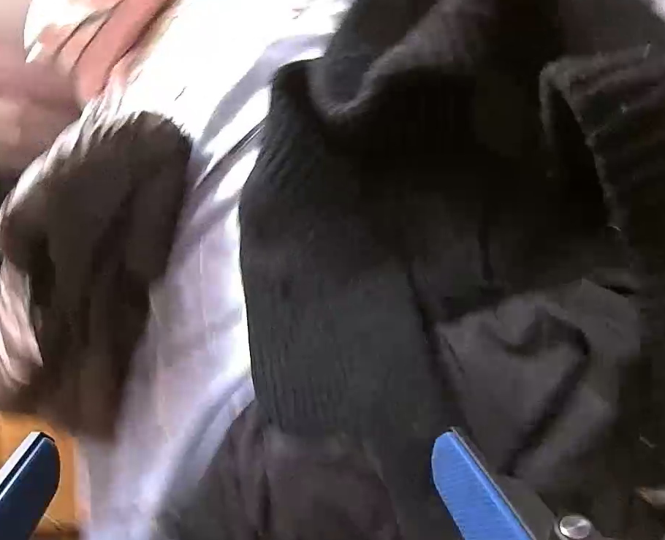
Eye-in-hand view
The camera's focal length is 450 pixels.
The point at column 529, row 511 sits 0.07 m from the camera.
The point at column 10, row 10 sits 0.97 m from the camera.
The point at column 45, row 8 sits 0.77 m from the camera.
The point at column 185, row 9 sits 0.72 m from the camera.
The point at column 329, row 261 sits 0.25 m from the camera.
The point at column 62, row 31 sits 0.79 m from the camera.
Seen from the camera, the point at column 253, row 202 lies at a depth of 0.28 m.
